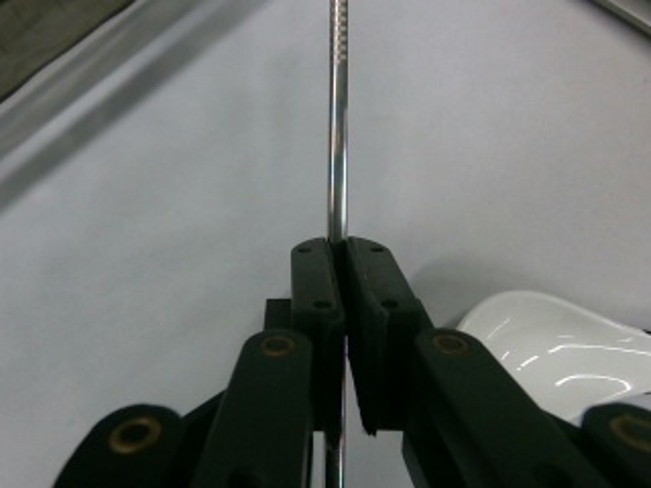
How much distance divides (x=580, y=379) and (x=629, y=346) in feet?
0.066

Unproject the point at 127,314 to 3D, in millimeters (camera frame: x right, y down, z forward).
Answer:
(-58, 20, 125)

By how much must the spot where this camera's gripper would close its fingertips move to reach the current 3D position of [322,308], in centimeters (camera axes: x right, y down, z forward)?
(-0.4, 0.4, -3.5)

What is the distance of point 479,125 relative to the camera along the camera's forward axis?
0.456ft

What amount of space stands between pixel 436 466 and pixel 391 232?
7.9cm

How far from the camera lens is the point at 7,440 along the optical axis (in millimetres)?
120

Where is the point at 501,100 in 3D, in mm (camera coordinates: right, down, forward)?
(54, -45, 140)

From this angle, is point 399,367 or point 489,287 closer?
point 399,367

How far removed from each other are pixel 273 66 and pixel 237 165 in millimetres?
32

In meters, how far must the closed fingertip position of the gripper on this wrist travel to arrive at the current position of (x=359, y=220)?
0.026

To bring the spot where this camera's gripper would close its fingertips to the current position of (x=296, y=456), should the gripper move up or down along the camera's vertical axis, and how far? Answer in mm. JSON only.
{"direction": "down", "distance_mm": 16}

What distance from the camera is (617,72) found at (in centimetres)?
14.5

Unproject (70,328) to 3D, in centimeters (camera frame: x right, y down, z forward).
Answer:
(-7.4, 2.4, 12.3)

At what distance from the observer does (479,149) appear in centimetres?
13.9

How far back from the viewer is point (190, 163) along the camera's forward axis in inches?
5.02

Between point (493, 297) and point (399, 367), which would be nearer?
point (399, 367)

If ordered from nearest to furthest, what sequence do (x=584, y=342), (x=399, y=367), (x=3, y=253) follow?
(x=399, y=367)
(x=3, y=253)
(x=584, y=342)

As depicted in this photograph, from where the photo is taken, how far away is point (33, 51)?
110 mm

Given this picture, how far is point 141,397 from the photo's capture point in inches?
4.93

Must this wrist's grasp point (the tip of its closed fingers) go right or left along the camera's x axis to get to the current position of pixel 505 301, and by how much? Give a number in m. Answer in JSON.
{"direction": "right", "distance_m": 0.049}

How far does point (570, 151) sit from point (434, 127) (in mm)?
45

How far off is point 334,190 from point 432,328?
0.064 metres

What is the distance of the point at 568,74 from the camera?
0.143 m

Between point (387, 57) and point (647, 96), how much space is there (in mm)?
85

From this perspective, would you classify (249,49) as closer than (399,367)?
No

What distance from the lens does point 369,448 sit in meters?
0.128

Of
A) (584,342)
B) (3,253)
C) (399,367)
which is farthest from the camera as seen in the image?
(584,342)
